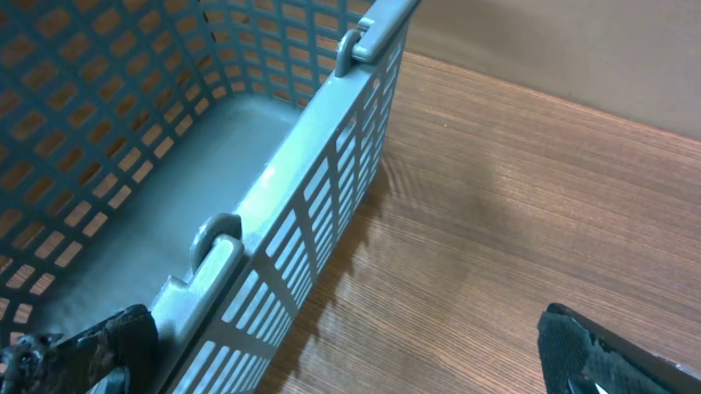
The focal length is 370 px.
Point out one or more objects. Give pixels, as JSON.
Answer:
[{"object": "grey mesh basket", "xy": [316, 184]}]

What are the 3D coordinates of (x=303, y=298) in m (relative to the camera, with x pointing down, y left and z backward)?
(0.095, 0.044, -0.349)

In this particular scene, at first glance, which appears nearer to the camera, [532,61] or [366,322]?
[366,322]

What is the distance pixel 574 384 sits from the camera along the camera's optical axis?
0.08m

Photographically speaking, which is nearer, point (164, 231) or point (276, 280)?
point (276, 280)

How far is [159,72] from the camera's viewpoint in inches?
15.40

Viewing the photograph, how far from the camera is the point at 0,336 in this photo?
0.33 meters

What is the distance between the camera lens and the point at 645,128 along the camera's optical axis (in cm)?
46.4

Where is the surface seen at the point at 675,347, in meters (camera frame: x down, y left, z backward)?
(0.141, -0.303, -0.344)

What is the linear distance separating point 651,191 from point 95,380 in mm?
530

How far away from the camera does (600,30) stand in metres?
0.41

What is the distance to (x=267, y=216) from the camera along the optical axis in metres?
0.14

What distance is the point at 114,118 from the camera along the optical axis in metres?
0.36

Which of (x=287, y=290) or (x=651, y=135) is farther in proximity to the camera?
(x=651, y=135)

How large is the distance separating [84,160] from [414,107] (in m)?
0.38

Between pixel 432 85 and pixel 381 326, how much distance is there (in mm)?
335

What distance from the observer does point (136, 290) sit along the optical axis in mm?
375

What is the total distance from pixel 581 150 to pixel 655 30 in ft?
0.46
